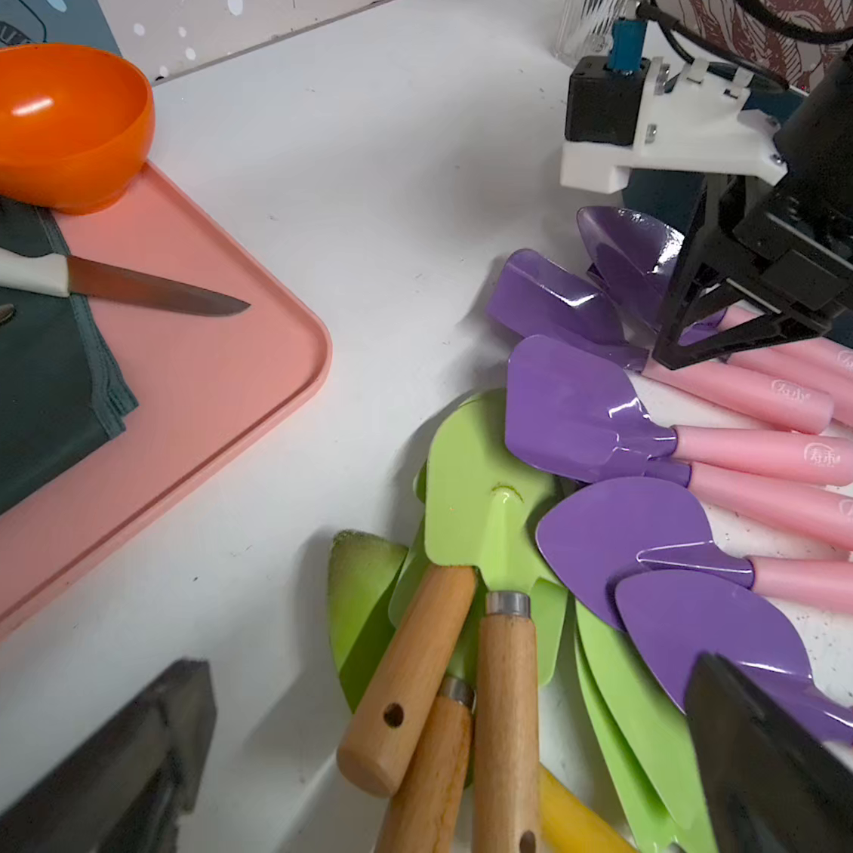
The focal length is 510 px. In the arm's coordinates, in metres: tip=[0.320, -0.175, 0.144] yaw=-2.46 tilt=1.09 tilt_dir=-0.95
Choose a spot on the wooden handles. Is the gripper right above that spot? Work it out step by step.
Wooden handles: at (509, 701)
Where the gripper would land: (419, 720)
Error right in the picture ≈ 0.033 m
Error up in the picture ≈ 0.007 m
Picture right, in the arm's axes = (cos(yaw), sin(yaw)) = (cos(-2.46), sin(-2.46)) = (-0.777, -0.630)
Picture up, in the arm's axes = (-sin(yaw), cos(yaw)) = (0.630, -0.777)
Move = error right × picture right + error up × picture up = 0.033 × (-0.777, -0.630) + 0.007 × (0.630, -0.777) = (-0.021, -0.026) m
New position = tip + move = (0.320, -0.175) + (-0.021, -0.026) = (0.299, -0.201) m
Length of the move = √((-0.021)² + (-0.026)²) = 0.033 m
Lined up (within 0.02 m)? 0.033 ≥ 0.02, so no
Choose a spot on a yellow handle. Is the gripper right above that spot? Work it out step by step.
Yellow handle: at (575, 817)
Where the gripper would land: (419, 720)
Error right in the picture ≈ 0.056 m
Error up in the picture ≈ -0.025 m
Picture right, in the arm's axes = (cos(yaw), sin(yaw)) = (cos(-2.46), sin(-2.46)) = (-0.777, -0.630)
Picture up, in the arm's axes = (-sin(yaw), cos(yaw)) = (0.630, -0.777)
Move = error right × picture right + error up × picture up = 0.056 × (-0.777, -0.630) + (-0.025) × (0.630, -0.777) = (-0.059, -0.016) m
New position = tip + move = (0.320, -0.175) + (-0.059, -0.016) = (0.261, -0.191) m
Length of the move = √((-0.059)² + (-0.016)²) = 0.061 m
Lined up (within 0.02 m)? 0.061 ≥ 0.02, so no
